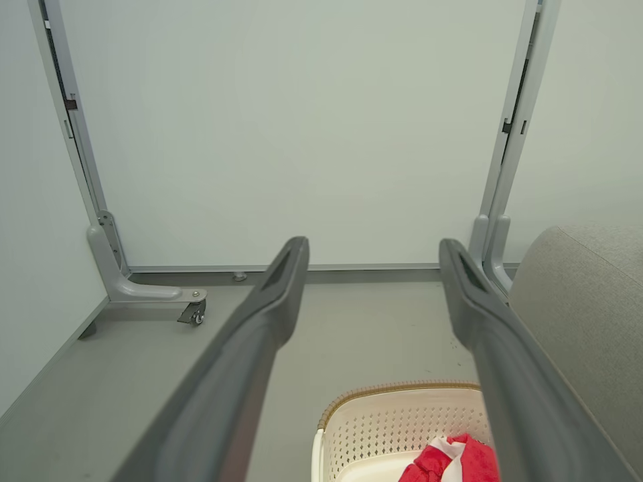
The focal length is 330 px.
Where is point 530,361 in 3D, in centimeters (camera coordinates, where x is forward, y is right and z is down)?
(5.9, 4.0, 2.4)

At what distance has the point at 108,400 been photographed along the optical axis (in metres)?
0.676

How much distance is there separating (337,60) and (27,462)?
92.8 centimetres

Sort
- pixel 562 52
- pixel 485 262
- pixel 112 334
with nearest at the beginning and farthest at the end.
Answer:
pixel 562 52, pixel 112 334, pixel 485 262

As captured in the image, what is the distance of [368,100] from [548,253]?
0.510 m

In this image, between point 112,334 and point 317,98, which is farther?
point 112,334

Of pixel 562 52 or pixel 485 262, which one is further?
pixel 485 262

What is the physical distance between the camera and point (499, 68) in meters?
0.700

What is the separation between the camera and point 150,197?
33.08 inches

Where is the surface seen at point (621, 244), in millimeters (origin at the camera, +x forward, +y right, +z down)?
(498, 519, 7)

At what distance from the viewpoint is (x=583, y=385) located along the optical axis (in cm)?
48.7

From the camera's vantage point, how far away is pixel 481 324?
72 millimetres

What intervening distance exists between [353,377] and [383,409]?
0.194 meters

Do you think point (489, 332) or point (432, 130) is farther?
point (432, 130)

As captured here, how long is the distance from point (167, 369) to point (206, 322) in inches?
5.76

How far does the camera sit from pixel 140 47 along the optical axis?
68.6 centimetres

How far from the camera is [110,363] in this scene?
2.480 feet

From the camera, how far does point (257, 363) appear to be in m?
0.073

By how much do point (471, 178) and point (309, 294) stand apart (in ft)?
1.802

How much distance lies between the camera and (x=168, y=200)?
33.23 inches

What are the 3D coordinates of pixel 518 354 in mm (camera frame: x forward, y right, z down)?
(61, 39, 23)

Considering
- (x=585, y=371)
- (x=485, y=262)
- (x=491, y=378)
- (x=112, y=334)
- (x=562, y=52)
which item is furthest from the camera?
(x=485, y=262)

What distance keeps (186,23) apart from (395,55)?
0.432 metres
